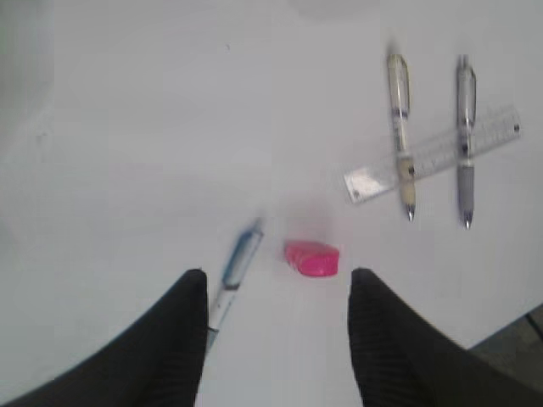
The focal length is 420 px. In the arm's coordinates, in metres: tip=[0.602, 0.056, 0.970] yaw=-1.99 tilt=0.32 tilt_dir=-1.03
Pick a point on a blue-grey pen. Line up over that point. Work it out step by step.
Blue-grey pen: pixel (467, 80)
Going straight down, the gripper lands at: (227, 201)
Gap right in the image ≈ 0.191 m
Gap up in the image ≈ 0.095 m
Image right, in the arm's axes = (cos(yaw), sin(yaw)) = (cos(-1.99), sin(-1.99)) = (-0.407, -0.913)
Image up, in the arm's axes = (-sin(yaw), cos(yaw)) = (0.913, -0.407)
Move = gap right × image right + gap up × image up = 0.191 × (-0.407, -0.913) + 0.095 × (0.913, -0.407) = (0.009, -0.213) m
Target = tip + move = (0.602, 0.056) + (0.009, -0.213) = (0.611, -0.157) m
Length of the move = √(0.009² + (-0.213)²) = 0.213 m
Lined up to begin with (within 0.02 m)? 0.213 ≥ 0.02, so no
